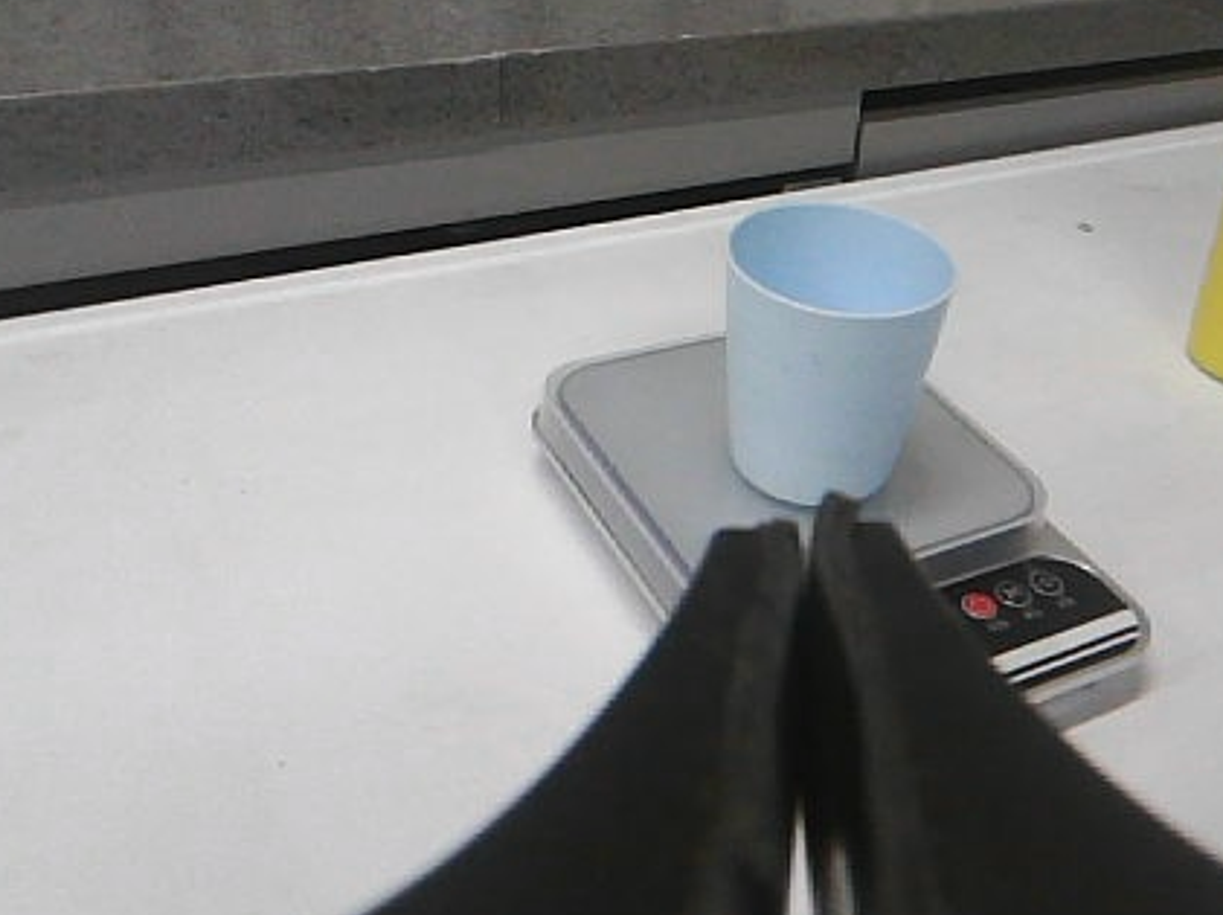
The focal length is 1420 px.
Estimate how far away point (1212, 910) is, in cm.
6.6
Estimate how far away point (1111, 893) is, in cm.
6.7
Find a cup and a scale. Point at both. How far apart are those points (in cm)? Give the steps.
Cup: at (840, 289), depth ≈ 48.9 cm
Scale: at (634, 425), depth ≈ 50.1 cm
Offset in the image plane ≈ 8.7 cm
Depth offset = 50.1 − 48.9 = 1.2 cm
Straight-line distance = √(offset in the image plane² + depth offset²) = √(8.7² + 1.2²) = 8.8 cm
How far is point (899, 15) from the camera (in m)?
0.754
